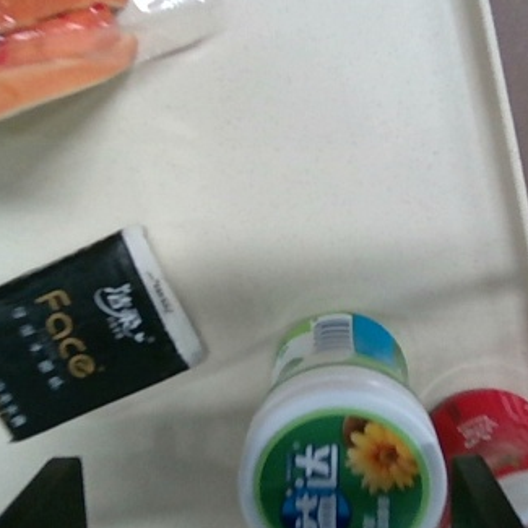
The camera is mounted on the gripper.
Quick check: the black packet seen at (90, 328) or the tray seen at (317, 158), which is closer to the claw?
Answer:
The black packet.
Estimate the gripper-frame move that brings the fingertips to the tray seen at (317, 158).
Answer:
1.1 cm to the right, then 7.6 cm up, then 8.7 cm forward.
